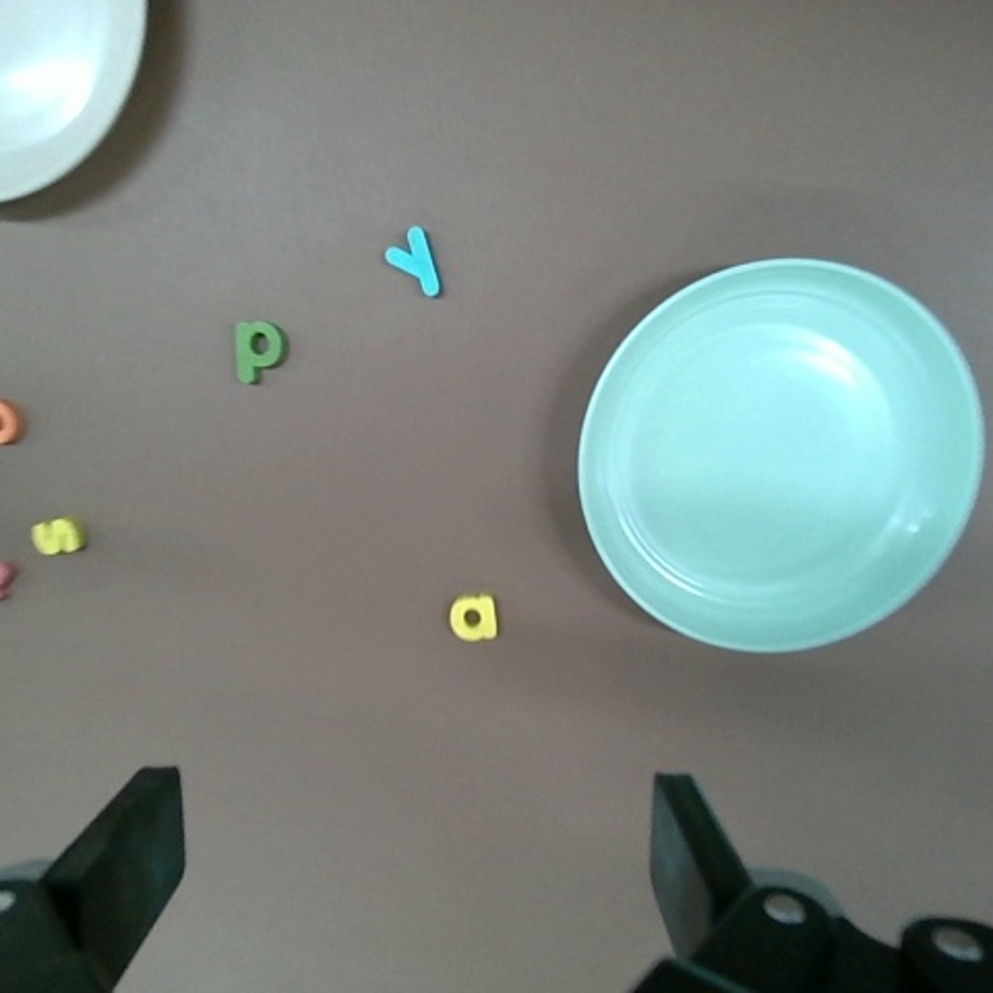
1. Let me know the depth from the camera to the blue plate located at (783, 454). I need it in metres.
0.419
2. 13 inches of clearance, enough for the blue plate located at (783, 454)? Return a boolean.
true
